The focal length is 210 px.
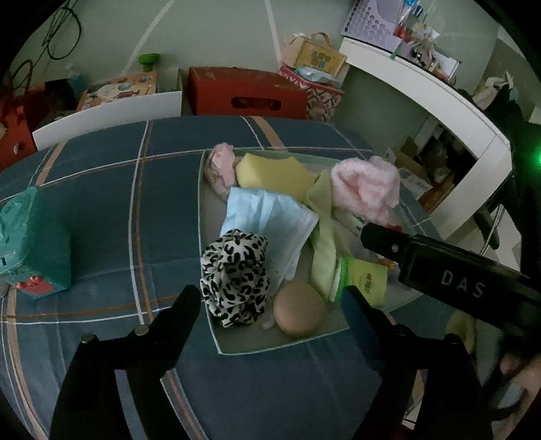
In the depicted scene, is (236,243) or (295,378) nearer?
(236,243)

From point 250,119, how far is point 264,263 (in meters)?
0.338

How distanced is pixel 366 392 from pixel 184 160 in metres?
0.362

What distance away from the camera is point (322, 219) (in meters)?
0.183

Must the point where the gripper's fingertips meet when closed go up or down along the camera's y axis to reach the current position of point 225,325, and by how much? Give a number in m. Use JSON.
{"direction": "down", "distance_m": 0.031}

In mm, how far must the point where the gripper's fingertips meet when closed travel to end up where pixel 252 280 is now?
14

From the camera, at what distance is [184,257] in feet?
0.616

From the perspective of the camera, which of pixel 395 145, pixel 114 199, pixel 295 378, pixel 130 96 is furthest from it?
pixel 395 145

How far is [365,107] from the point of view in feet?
2.979

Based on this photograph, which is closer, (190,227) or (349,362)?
(349,362)

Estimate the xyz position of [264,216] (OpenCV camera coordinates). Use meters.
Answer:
(-0.004, -0.013, 0.169)

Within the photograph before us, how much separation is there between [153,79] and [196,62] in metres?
0.222

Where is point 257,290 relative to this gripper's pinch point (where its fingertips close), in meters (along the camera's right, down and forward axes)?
(-0.010, 0.011, 0.033)

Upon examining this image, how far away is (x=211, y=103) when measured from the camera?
0.427 m

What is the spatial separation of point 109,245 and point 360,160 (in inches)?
10.94

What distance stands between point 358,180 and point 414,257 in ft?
0.530

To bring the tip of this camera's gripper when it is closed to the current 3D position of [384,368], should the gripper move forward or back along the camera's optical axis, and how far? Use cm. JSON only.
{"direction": "back", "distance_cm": 7.7}

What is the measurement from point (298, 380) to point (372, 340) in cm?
11.7

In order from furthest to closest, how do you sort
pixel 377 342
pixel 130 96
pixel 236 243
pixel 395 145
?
1. pixel 395 145
2. pixel 130 96
3. pixel 236 243
4. pixel 377 342

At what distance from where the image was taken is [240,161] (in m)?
0.200

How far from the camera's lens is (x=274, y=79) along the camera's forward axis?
540mm

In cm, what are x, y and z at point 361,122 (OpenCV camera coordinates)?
(53.1, -63.9, 99.5)

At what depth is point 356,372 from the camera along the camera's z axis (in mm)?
160

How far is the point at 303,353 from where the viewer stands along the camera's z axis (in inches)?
6.43

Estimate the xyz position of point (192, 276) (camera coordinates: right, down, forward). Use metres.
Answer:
(-0.071, 0.039, 0.180)

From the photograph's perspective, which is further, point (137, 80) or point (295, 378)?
point (137, 80)

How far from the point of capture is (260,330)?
0.165 meters
